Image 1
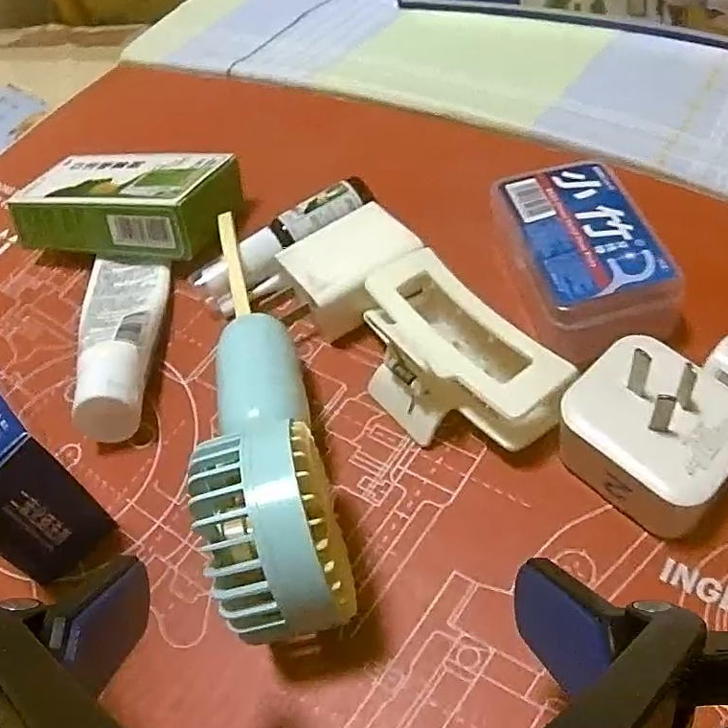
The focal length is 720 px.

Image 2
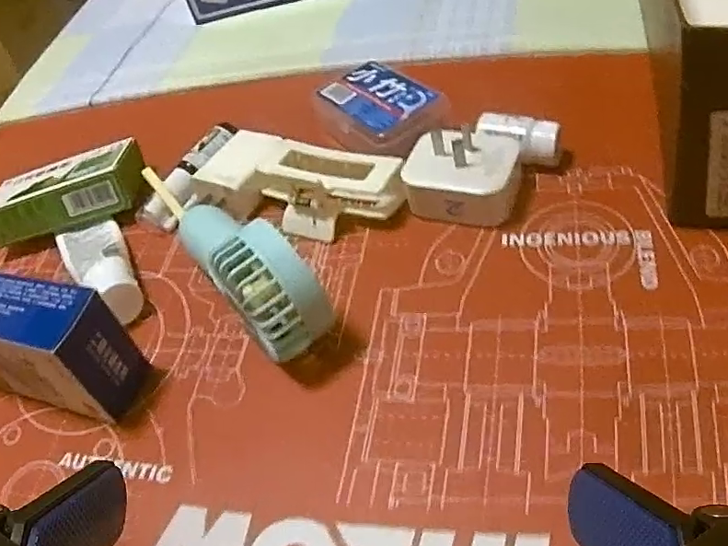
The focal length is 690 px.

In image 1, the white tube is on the left.
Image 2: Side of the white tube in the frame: left.
